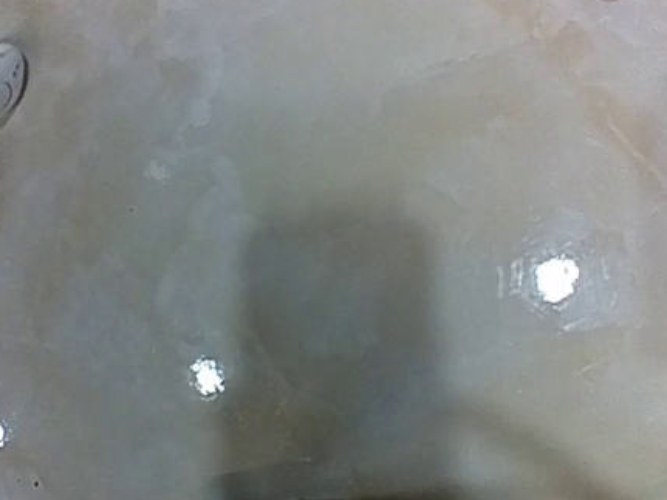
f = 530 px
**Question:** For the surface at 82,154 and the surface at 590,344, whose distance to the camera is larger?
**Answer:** the surface at 82,154

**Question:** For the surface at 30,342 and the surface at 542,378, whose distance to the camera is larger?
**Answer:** the surface at 30,342

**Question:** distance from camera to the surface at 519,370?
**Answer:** 9.1cm

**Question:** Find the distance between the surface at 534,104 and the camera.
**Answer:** 9.4cm

